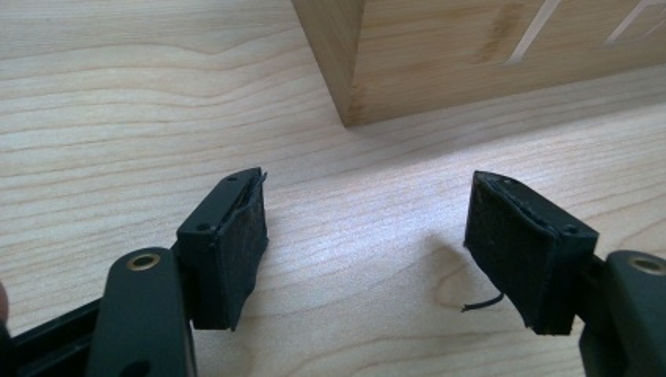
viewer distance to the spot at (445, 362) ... 3.8 inches
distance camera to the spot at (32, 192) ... 4.3 inches
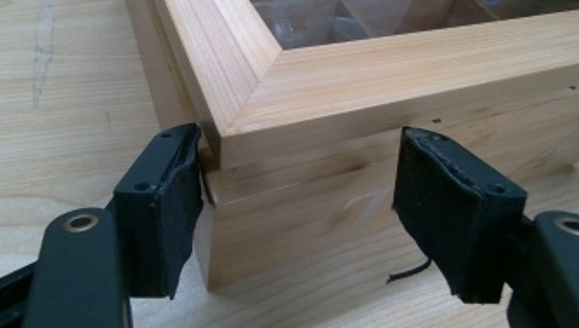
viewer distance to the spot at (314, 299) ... 6.4 inches
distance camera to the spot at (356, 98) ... 3.5 inches
